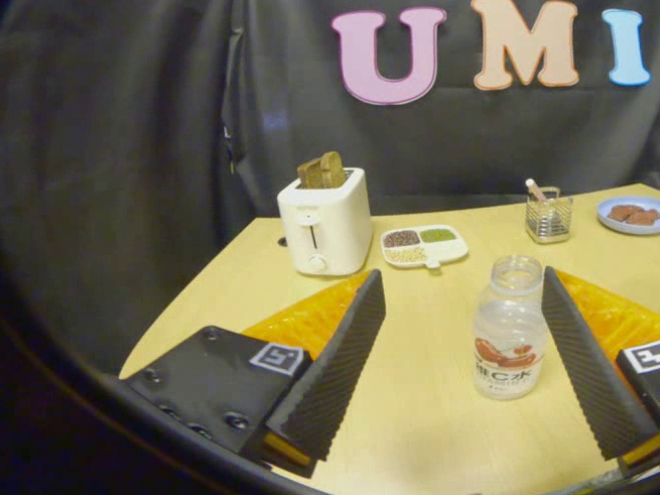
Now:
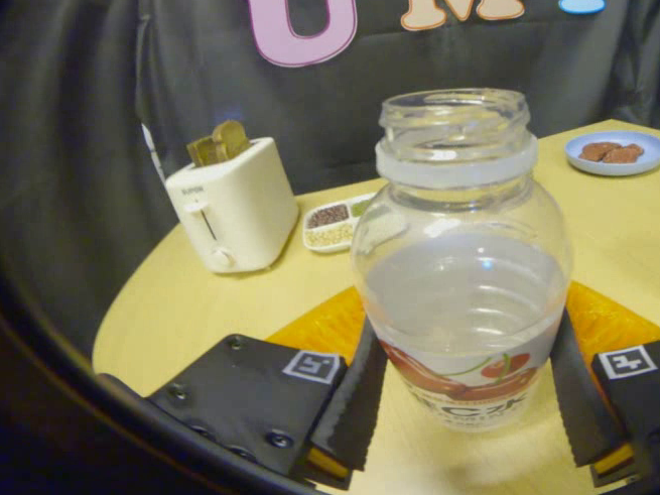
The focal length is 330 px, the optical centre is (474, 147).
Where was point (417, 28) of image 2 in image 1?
[487, 88]
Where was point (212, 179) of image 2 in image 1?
[327, 202]
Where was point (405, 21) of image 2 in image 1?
[477, 80]
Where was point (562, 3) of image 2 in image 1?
[612, 74]
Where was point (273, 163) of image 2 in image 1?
[363, 190]
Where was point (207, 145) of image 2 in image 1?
[313, 169]
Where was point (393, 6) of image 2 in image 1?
[469, 64]
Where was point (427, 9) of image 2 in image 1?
[497, 72]
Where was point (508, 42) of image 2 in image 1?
[561, 107]
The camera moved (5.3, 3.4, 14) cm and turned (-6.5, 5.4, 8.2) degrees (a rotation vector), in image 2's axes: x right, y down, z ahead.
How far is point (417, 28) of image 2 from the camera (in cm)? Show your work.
Match in image 1: (487, 88)
Lens distortion: too large to triangulate
Depth ≈ 71.7 cm
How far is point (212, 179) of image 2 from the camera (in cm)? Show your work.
Match in image 1: (327, 202)
Lens distortion: too large to triangulate
Depth ≈ 28.7 cm
